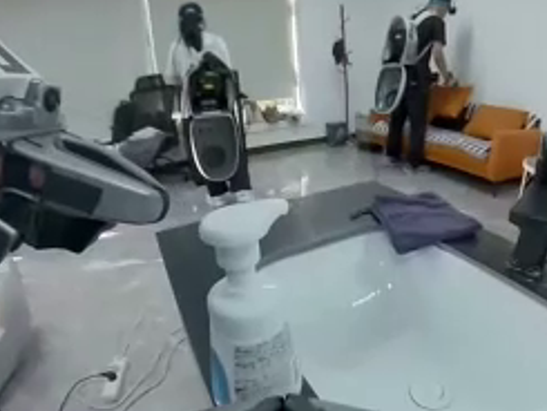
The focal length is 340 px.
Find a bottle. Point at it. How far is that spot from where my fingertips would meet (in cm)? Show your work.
Where the fingertips would meet: at (270, 387), depth ≈ 10.7 cm
Bottle: at (244, 313), depth ≈ 19.2 cm
Forward = object depth − fingertip depth = 19.2 − 10.7 = 8.5 cm
Right of the fingertips ≈ -2.0 cm
Down from the fingertips ≈ -0.3 cm
Total distance = √(forward² + right² + down²) = √(8.5² + (-2.0)² + (-0.3)²) = 8.7 cm
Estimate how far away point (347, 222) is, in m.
0.581
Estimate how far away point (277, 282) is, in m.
0.472
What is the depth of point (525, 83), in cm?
247.6
